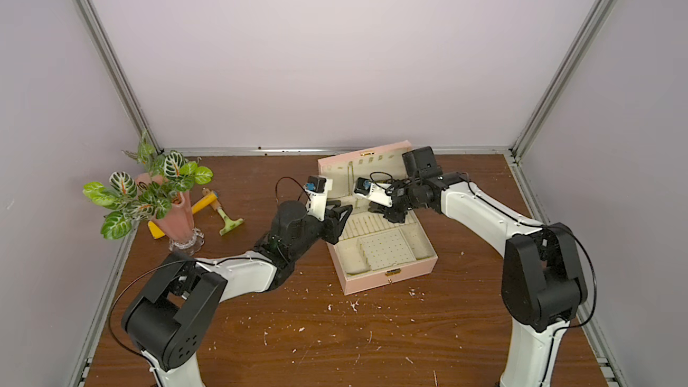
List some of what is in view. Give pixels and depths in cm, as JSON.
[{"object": "yellow green toy rake", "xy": [229, 223], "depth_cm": 106.6}, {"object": "potted plant pink vase", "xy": [159, 191], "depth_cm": 87.1}]
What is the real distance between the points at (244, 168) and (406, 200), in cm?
56.0
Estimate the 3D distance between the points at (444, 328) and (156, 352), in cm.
64.2
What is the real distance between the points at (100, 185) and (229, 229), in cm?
36.3
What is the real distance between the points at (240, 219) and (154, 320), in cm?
58.2
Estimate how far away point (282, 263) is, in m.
0.71
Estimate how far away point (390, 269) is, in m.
0.89
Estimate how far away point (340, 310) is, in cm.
90.6
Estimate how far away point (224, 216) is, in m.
1.07
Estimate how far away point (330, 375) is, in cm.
81.7
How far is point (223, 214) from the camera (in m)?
1.07
